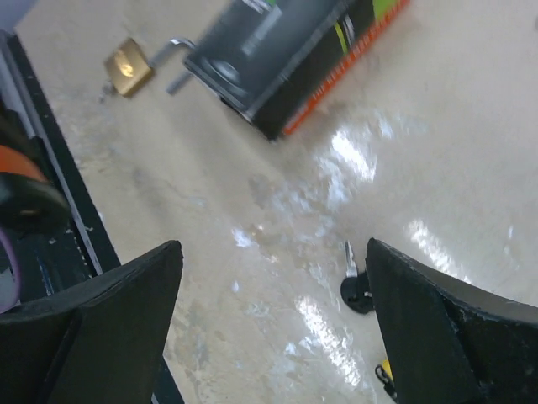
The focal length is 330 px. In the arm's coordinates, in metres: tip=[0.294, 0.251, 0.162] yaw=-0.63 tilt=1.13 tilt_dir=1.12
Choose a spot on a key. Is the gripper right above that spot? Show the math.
Key: pixel (357, 287)
Going straight down, the gripper lands at: (338, 263)
Gap right in the image ≈ 0.018 m
Gap up in the image ≈ -0.020 m
Image right, in the arm's axes = (cos(yaw), sin(yaw)) = (cos(-0.63), sin(-0.63)) = (0.808, -0.589)
Image up, in the arm's axes = (-sin(yaw), cos(yaw)) = (0.589, 0.808)
Move = gap right × image right + gap up × image up = 0.018 × (0.808, -0.589) + (-0.020) × (0.589, 0.808) = (0.003, -0.027) m
New position = tip + move = (0.294, 0.251) + (0.003, -0.027) = (0.297, 0.224) m
Length of the move = √(0.003² + (-0.027)²) = 0.027 m
Lined up (within 0.02 m)? 0.027 ≥ 0.02, so no
